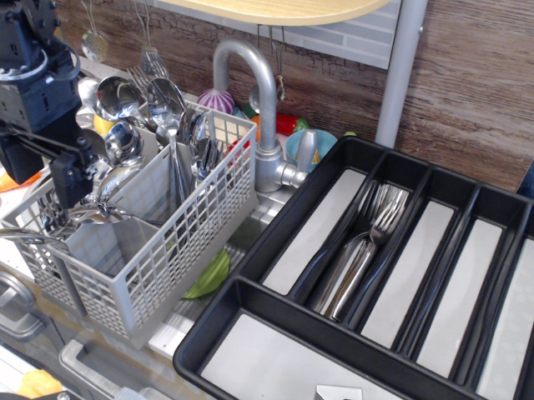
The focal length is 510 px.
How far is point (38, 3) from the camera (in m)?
0.297
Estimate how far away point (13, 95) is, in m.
0.319
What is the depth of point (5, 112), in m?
0.338
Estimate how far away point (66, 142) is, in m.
0.332
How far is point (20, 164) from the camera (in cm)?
39.5
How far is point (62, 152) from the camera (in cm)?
34.2
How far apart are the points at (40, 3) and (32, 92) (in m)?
0.055
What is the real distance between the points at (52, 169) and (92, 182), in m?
0.037
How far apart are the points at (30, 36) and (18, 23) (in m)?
0.015
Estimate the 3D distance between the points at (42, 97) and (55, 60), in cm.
2.6
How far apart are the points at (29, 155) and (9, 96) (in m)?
0.086
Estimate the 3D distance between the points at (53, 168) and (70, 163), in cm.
1.2
